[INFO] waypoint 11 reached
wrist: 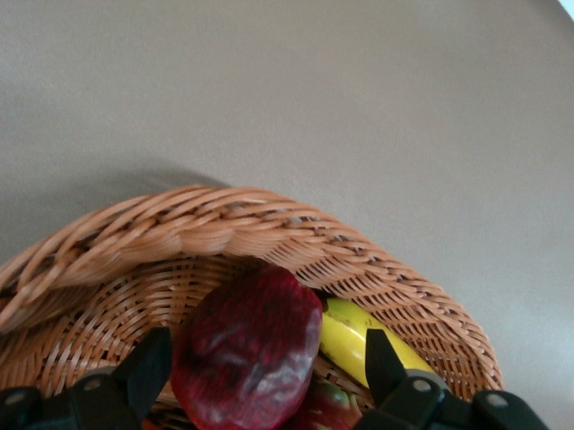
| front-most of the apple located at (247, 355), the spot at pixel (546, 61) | The apple located at (247, 355). |
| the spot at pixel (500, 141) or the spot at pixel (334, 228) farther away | The spot at pixel (500, 141). |
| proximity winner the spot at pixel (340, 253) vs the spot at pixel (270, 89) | The spot at pixel (340, 253). |
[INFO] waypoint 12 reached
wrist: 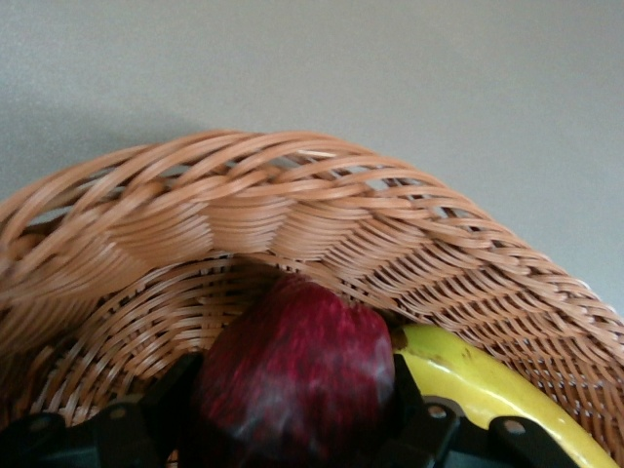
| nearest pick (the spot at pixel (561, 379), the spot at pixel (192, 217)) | The spot at pixel (192, 217). |
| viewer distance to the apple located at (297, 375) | 11 cm. |
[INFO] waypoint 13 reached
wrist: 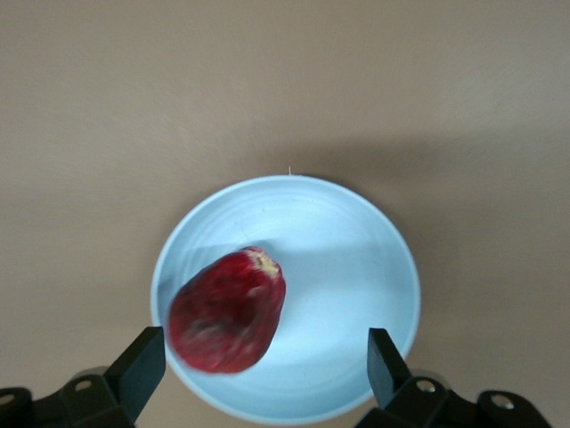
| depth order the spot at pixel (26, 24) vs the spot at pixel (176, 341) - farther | The spot at pixel (26, 24). |
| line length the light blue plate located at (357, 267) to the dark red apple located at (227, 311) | 11 cm. |
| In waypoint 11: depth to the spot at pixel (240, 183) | 21 cm. |
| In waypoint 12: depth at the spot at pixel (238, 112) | 15 cm. |
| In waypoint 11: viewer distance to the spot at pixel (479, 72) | 28 cm. |
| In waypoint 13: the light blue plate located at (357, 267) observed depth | 27 cm. |
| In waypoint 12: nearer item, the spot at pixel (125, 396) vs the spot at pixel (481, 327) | The spot at pixel (125, 396). |
